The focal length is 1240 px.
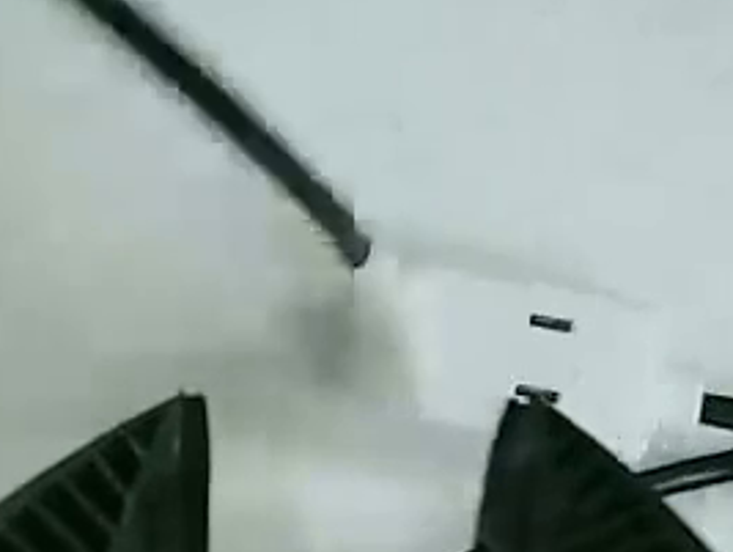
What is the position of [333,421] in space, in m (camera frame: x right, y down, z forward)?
(-0.006, 0.026, 0.223)

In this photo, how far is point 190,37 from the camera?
25.5 cm

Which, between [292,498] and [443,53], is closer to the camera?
[292,498]

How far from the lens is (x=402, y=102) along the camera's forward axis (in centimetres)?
25.0

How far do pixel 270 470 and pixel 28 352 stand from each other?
0.050 m

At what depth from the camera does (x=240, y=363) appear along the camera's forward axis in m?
0.226

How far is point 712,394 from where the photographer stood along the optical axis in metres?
0.228

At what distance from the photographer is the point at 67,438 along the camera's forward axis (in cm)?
21.9

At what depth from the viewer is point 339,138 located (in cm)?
24.6

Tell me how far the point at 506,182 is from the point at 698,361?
0.158 feet

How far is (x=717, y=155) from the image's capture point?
249mm

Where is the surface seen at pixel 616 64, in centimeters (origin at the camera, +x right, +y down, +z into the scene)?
(5.0, -4.3, 25.6)

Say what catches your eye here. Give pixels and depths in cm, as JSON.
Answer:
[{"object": "white outlet socket", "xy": [542, 355], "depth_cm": 21.0}]

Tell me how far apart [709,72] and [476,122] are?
0.048m

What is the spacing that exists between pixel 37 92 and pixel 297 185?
2.25 inches

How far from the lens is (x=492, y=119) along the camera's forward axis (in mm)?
249
